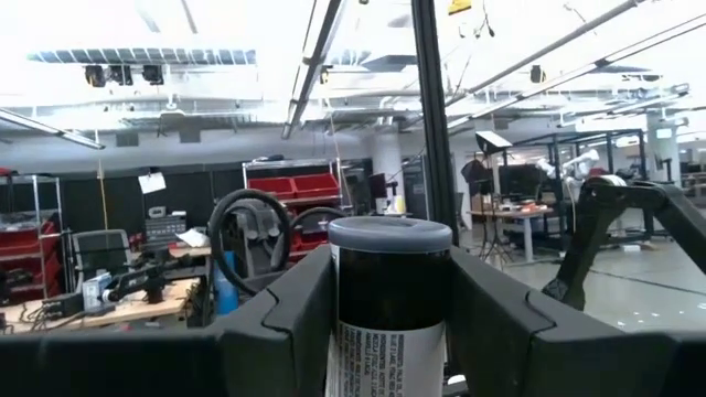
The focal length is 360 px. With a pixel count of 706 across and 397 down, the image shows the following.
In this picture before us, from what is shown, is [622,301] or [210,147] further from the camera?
[210,147]

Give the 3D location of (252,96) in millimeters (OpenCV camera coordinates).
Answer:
(-1292, -1309, 4429)

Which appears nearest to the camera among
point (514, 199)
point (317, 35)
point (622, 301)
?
point (317, 35)

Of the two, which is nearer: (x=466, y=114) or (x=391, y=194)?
(x=391, y=194)

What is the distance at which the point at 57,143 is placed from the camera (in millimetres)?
4173

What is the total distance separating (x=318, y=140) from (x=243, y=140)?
101.8 cm

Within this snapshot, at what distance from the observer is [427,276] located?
0.280 feet

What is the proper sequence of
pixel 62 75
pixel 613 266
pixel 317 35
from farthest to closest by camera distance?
1. pixel 613 266
2. pixel 62 75
3. pixel 317 35

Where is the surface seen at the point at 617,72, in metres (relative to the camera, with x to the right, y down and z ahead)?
(3.459, -1.717, 4.680)

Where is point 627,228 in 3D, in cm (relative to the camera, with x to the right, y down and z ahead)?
(377.0, 37.6, 491.7)

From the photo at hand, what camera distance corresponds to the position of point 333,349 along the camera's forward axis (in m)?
0.090

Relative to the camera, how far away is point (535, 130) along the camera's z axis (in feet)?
17.224

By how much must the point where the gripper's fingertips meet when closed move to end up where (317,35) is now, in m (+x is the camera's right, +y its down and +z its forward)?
(-0.302, -1.267, 2.565)

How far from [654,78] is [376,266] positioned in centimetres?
632.2

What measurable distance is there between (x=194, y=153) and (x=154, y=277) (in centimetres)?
308.8

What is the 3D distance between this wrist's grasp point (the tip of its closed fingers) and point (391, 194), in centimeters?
460.3

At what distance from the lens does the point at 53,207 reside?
12.028ft

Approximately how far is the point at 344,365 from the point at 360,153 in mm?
5060

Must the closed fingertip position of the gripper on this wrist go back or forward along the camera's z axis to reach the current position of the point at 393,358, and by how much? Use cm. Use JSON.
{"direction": "back", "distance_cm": 2.6}

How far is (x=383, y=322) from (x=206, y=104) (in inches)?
196.18

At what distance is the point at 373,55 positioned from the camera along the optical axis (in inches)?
162.57

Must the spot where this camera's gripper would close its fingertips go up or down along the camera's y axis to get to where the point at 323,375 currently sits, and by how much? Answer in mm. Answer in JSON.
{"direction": "down", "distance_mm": 24}

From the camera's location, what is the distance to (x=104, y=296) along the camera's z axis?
1672 mm

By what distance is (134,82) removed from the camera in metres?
4.117

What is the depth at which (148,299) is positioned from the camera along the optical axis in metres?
1.831

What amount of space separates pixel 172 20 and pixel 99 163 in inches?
76.23
